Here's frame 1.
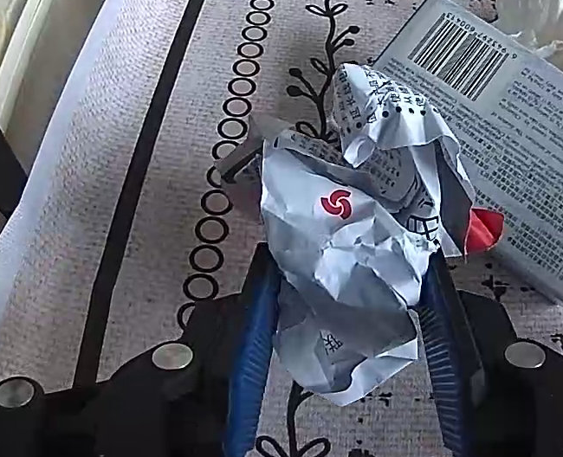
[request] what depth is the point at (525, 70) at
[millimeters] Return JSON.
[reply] {"value_mm": 159}
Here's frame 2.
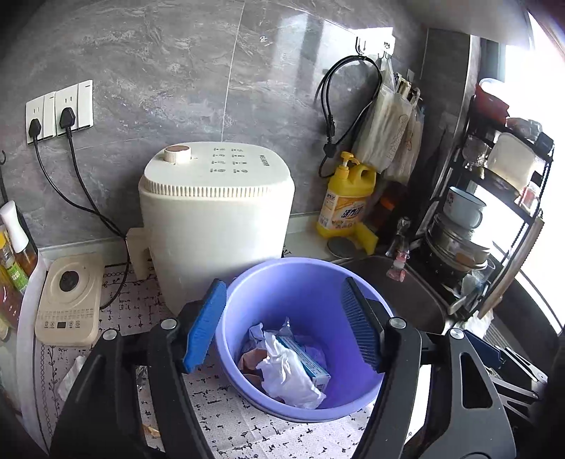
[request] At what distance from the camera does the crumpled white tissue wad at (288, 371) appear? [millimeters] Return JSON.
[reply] {"value_mm": 197}
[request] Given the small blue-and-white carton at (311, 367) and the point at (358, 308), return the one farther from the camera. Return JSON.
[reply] {"value": "small blue-and-white carton at (311, 367)"}
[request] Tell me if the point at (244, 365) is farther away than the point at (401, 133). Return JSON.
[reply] {"value": false}
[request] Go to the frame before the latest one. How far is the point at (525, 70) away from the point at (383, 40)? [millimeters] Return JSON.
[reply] {"value_mm": 84}
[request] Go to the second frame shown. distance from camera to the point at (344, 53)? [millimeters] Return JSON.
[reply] {"value_mm": 373}
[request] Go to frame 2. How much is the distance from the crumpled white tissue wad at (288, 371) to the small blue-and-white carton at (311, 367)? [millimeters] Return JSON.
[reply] {"value_mm": 31}
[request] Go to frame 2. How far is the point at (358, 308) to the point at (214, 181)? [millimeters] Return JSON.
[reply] {"value_mm": 181}
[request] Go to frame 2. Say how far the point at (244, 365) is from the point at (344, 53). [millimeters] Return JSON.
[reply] {"value_mm": 634}
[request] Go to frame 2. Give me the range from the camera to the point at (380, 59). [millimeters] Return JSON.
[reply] {"value_mm": 406}
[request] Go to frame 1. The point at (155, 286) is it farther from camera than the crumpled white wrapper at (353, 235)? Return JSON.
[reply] {"value": true}
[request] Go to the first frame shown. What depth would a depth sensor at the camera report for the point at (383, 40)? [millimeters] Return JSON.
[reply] {"value_mm": 227}
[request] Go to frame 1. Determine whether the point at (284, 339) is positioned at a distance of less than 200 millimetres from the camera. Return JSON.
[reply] {"value": true}
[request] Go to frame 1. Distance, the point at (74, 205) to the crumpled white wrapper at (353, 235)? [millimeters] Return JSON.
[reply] {"value_mm": 109}
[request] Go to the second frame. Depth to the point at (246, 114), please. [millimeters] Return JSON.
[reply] {"value_mm": 382}
